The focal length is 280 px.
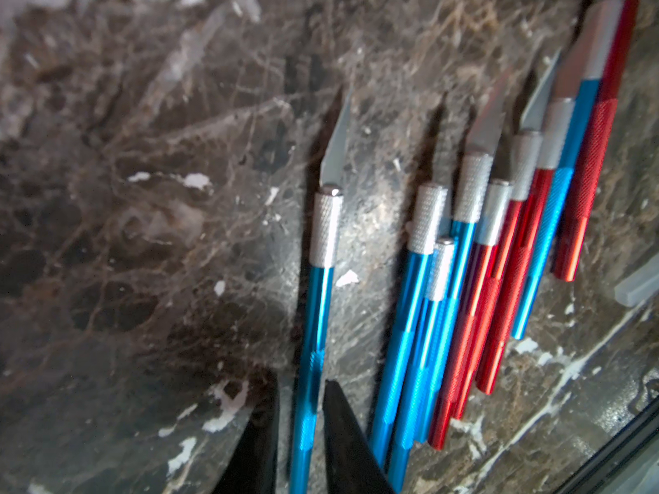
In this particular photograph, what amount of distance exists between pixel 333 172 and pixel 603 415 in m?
0.26

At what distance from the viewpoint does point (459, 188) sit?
0.321ft

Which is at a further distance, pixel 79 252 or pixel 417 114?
pixel 417 114

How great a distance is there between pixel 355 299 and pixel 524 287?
0.247ft

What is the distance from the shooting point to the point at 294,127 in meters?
0.07

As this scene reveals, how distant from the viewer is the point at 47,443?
0.07 metres

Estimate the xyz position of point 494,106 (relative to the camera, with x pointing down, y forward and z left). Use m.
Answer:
(-0.043, 0.095, -0.053)

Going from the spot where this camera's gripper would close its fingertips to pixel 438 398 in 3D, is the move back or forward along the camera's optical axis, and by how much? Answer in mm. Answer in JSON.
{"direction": "forward", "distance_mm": 34}

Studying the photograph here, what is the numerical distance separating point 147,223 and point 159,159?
1.6 cm

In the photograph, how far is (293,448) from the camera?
0.11 meters

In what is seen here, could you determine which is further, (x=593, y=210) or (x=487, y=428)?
(x=487, y=428)

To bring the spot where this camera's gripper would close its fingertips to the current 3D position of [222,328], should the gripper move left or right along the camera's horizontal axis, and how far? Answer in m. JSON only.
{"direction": "left", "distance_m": 0.023}

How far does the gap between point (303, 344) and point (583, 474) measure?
0.28m

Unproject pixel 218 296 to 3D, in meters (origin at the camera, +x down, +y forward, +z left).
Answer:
(0.014, 0.080, 0.033)

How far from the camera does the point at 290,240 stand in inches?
3.27

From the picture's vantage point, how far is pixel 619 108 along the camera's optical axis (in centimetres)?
12.0

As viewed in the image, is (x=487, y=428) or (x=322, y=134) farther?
(x=487, y=428)

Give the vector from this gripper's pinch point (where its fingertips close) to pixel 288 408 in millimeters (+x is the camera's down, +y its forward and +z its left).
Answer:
(8, 8, 5)

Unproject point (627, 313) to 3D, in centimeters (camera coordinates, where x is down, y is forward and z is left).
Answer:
(3.5, 17.8, -16.8)

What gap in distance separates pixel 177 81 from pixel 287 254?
5.0 cm

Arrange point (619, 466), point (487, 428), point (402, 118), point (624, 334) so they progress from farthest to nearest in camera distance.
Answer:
1. point (619, 466)
2. point (624, 334)
3. point (487, 428)
4. point (402, 118)

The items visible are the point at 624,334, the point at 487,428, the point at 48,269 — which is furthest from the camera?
the point at 624,334

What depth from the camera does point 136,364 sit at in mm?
76

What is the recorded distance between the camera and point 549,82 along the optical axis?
0.10m

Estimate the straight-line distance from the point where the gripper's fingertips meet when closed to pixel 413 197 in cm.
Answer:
7.4

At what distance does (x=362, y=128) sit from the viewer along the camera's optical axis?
81 mm

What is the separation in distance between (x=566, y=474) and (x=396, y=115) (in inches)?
11.00
